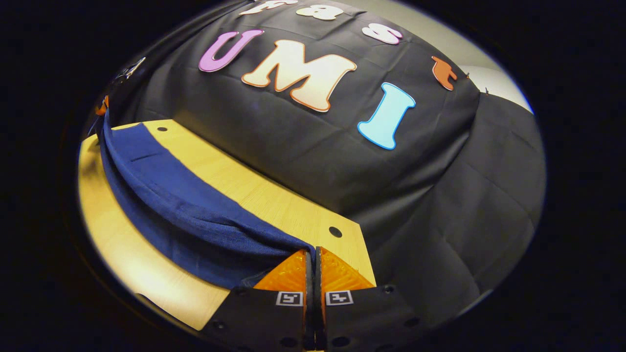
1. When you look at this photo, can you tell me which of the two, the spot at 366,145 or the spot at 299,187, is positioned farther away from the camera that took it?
the spot at 299,187
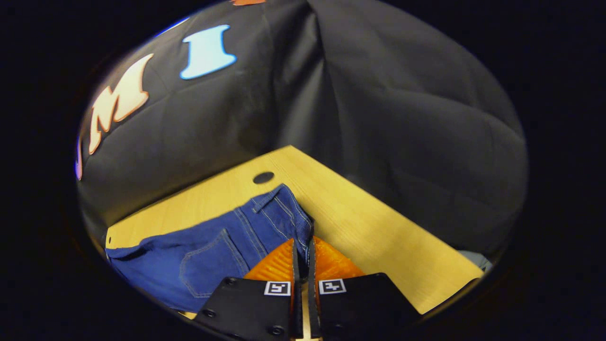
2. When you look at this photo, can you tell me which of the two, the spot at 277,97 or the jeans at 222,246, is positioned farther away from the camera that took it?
the spot at 277,97
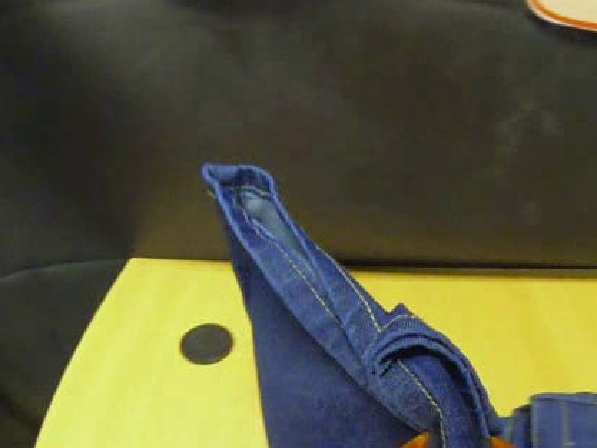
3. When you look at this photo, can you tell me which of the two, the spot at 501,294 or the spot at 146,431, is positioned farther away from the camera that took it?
the spot at 501,294
